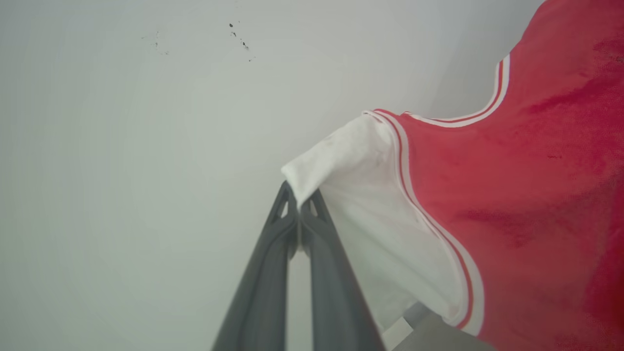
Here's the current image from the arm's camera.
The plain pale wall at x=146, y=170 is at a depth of thirty-four centimetres.
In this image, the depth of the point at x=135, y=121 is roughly thirty-two centimetres.
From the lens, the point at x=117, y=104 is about thirty-one centimetres away.
